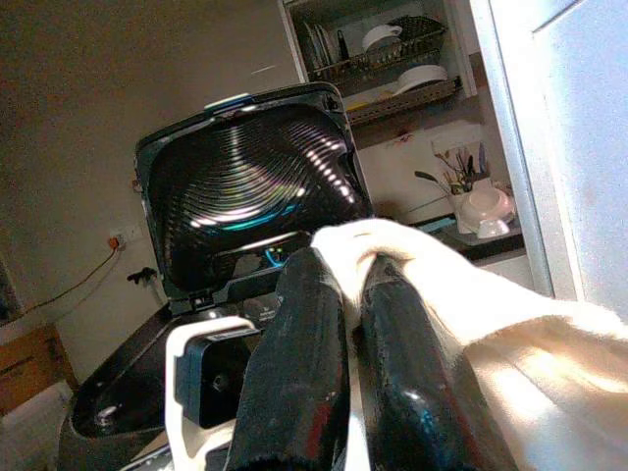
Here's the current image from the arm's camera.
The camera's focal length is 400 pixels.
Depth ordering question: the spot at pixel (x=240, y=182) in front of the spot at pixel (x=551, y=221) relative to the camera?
no

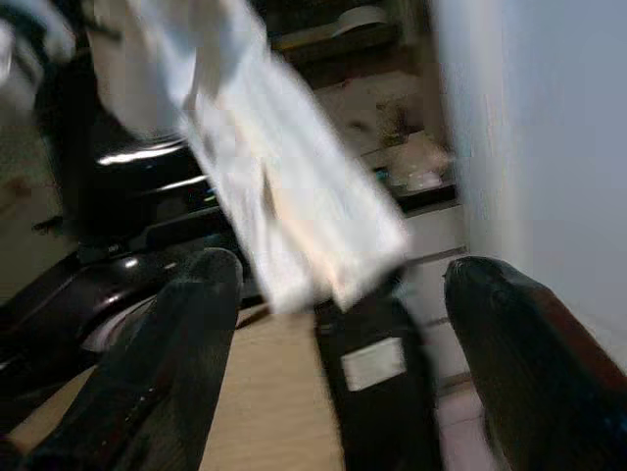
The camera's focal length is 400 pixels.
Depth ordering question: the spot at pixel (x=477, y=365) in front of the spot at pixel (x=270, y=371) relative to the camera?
yes

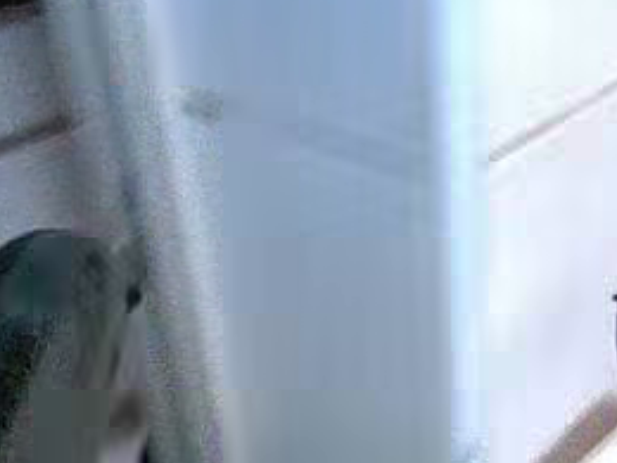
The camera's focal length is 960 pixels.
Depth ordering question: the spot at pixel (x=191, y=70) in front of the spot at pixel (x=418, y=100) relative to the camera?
no

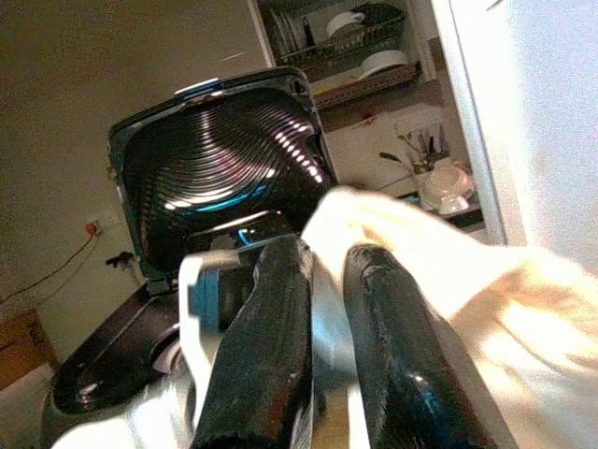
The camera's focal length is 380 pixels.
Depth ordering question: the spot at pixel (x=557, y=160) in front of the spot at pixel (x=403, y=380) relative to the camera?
no

